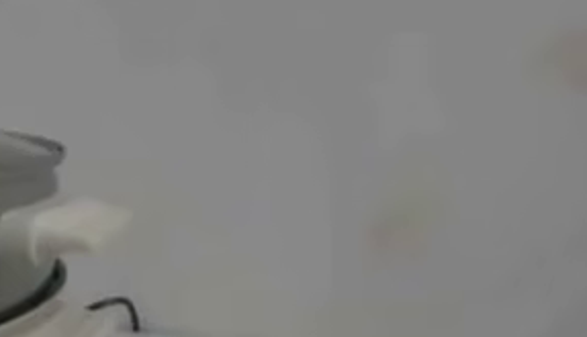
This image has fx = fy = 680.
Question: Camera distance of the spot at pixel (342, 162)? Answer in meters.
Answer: 0.687 m.

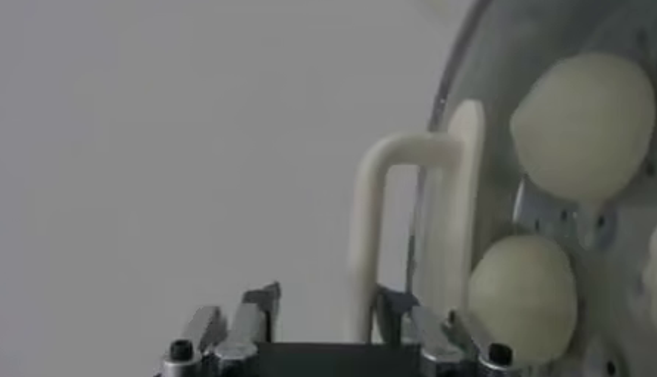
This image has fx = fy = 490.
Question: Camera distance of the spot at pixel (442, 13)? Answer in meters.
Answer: 0.627 m.

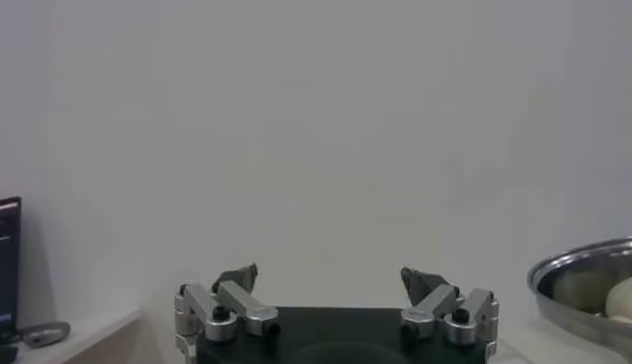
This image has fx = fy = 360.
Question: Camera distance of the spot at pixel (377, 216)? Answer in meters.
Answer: 0.641 m.

